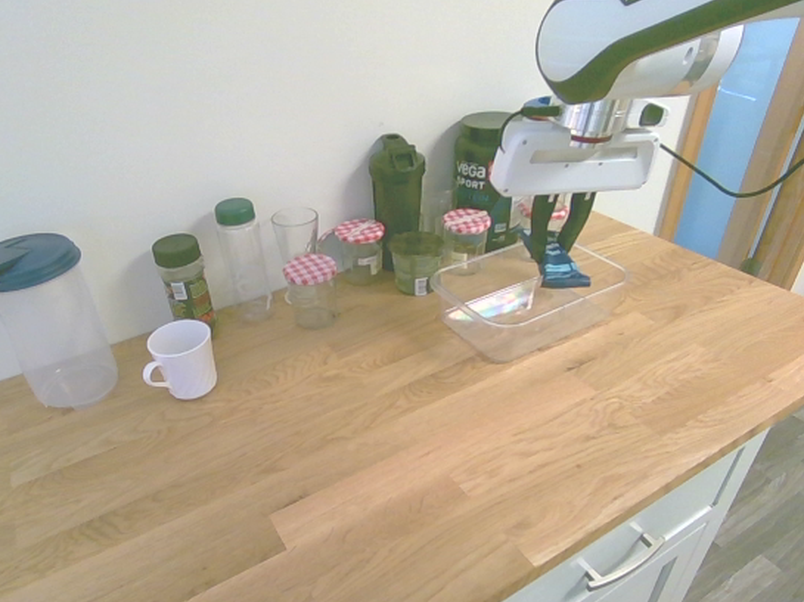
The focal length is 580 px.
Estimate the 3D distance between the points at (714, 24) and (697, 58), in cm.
11.9
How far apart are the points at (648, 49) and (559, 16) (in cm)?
8.7
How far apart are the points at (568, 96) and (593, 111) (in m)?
0.118
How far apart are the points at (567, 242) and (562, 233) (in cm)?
1.4
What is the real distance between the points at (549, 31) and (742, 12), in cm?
15.8
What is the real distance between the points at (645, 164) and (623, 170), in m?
0.028
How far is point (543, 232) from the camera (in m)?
0.726
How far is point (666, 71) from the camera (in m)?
0.503
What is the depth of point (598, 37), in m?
0.467
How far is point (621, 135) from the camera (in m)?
0.653
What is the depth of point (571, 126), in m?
0.631
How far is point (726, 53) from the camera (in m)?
0.508
